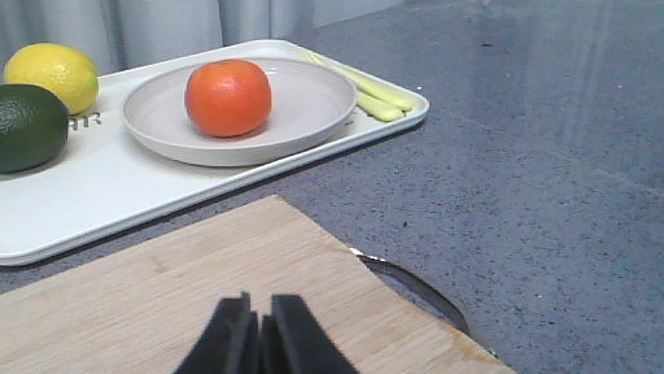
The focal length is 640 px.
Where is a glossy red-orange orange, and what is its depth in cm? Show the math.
Position in the image: (227, 91)
Edge pixels: (185, 105), (269, 90)
Apparent size = √((269 − 185)² + (105 − 90)²) = 85 px
True size ≈ 6.7 cm
Distance from the camera = focal length × true size ÷ apparent size = 640 × 6.7 ÷ 85 = 50.4 cm
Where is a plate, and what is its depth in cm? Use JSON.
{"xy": [314, 100], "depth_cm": 59.2}
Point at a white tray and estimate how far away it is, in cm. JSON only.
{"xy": [106, 186], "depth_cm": 46.6}
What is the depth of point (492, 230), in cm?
39.8
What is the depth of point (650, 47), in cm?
67.7
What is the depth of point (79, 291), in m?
0.344
